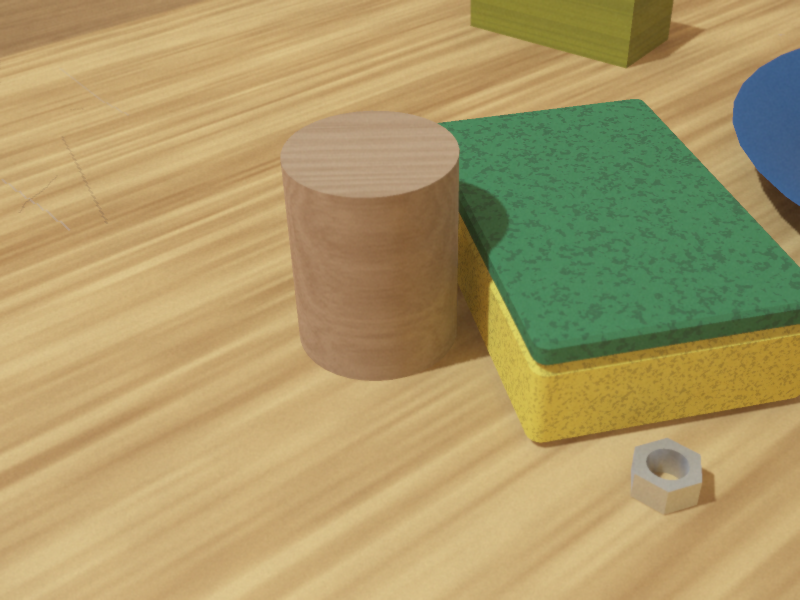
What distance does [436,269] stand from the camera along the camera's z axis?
0.22m

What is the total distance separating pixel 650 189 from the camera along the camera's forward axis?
237 millimetres

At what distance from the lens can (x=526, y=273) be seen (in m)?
0.21

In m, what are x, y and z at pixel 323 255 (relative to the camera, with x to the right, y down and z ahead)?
(-0.016, -0.009, 0.210)

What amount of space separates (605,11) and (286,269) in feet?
0.54

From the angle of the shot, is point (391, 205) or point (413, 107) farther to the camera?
point (413, 107)

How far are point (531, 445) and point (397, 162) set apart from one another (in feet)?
0.22

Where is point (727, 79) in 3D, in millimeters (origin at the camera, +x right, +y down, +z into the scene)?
(115, -78, 350)

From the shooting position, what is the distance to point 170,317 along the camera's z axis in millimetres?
249

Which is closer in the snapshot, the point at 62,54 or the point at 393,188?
the point at 393,188

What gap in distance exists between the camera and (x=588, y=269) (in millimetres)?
212

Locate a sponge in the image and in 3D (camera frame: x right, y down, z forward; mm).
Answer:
(617, 273), at (46, -6, 210)

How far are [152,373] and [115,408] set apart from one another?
13 millimetres

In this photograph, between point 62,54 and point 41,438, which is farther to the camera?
point 62,54

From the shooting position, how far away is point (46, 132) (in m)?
0.33

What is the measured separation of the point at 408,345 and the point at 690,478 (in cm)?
6.7

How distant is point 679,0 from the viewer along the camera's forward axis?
0.41 meters

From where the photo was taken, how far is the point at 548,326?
19.7 cm
